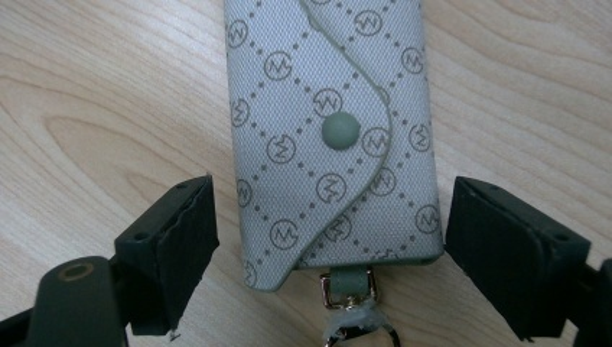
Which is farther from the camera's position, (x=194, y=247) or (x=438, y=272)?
(x=438, y=272)

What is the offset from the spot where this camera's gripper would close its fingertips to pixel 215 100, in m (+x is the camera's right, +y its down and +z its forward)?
(-0.042, -0.034, 0.004)

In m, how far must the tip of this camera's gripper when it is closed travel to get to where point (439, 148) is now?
0.042

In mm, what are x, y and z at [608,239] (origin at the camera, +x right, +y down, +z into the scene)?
(105, 23, 108)

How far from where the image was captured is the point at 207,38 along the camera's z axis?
0.386 feet

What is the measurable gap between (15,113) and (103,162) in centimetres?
4.0

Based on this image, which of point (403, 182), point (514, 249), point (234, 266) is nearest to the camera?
point (514, 249)

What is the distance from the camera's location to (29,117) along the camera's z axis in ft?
0.395

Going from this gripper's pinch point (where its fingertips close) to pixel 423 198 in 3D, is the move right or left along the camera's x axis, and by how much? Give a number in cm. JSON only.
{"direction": "right", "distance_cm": 2.6}

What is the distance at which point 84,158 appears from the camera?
0.119m

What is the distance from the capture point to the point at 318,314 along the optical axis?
4.45 inches

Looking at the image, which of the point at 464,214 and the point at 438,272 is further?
the point at 438,272

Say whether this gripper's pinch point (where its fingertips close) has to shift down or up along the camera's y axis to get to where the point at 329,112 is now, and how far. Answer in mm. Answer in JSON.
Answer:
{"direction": "up", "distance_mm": 24}

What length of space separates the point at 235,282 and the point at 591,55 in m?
0.150

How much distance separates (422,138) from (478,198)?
0.026 m

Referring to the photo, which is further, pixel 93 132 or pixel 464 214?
pixel 93 132

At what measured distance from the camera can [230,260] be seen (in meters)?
0.115

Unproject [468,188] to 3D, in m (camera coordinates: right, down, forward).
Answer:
(0.041, 0.004, 0.080)

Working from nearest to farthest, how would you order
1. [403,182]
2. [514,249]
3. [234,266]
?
[514,249], [403,182], [234,266]

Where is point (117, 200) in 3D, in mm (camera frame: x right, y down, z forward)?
(-71, 10, 118)

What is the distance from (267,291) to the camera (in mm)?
90

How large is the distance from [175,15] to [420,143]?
101mm

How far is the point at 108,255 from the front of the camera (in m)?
0.117

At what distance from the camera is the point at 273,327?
0.114 m

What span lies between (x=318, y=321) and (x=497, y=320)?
0.063 m

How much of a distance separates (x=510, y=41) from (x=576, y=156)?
0.047 metres

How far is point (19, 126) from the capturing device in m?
0.121
